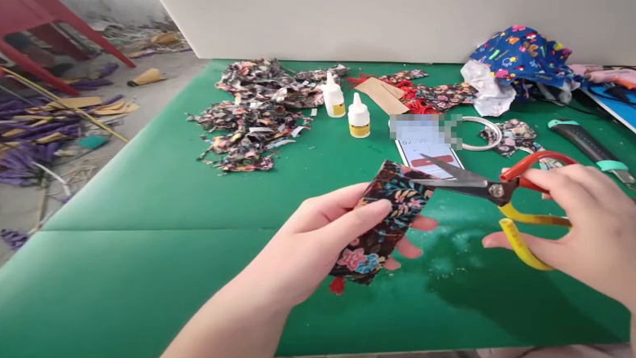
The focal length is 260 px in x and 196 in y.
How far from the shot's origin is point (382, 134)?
37.0 cm

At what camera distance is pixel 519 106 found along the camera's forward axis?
0.357m

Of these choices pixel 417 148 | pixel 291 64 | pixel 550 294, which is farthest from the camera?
pixel 291 64

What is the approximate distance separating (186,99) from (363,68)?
1.056 feet

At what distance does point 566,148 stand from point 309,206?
1.304 feet

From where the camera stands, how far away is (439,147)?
1.086 feet

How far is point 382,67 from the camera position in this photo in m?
0.475

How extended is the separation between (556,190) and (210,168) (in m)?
0.381

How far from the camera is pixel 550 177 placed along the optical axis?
0.450ft

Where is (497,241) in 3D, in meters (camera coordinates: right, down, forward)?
(0.121, 0.059, 0.162)

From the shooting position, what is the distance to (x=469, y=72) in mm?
390

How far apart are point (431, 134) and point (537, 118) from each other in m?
0.206

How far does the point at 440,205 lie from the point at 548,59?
0.386 m

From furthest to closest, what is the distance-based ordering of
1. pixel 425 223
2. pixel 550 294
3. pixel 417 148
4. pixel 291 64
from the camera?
pixel 291 64, pixel 417 148, pixel 550 294, pixel 425 223

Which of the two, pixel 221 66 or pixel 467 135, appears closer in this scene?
pixel 467 135

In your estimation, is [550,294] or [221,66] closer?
[550,294]

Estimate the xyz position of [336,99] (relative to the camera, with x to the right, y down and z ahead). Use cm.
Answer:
(2.5, -15.6, 37.0)

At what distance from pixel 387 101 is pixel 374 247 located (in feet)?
1.089

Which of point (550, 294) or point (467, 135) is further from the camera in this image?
point (467, 135)

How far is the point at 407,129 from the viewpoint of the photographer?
0.360 m

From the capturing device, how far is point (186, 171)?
394mm

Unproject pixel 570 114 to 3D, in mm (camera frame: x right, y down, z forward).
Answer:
(434, -139, 327)

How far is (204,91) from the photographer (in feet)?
1.621
